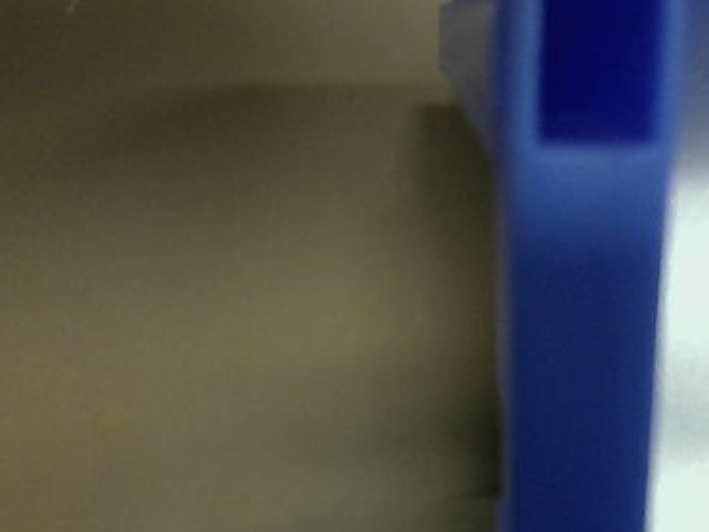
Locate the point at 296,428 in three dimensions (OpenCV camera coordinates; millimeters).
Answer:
(-17, 49, 269)

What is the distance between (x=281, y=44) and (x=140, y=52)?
3.8 cm

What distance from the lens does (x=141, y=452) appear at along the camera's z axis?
270mm

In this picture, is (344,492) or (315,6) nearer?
(315,6)

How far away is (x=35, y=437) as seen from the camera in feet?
0.884

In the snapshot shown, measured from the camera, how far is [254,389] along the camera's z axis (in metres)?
0.267

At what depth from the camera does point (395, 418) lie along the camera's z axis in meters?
0.268

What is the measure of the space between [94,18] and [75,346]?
91mm

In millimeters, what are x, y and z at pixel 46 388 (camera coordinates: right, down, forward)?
(-89, 36, 267)

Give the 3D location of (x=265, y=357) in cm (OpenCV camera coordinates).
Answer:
(-2.6, 2.7, 26.5)

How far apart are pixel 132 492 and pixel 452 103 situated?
5.90 inches

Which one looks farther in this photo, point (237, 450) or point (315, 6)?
point (237, 450)

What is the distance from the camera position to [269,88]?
0.250m

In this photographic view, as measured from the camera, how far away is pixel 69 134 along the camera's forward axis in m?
0.253

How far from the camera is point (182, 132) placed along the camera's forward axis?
25.3 centimetres

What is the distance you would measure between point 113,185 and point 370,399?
95mm

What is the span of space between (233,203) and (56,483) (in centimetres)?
10.0

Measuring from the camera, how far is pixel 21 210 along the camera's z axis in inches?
10.12

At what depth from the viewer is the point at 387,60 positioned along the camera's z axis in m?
0.249

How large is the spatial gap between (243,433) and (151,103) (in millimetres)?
99
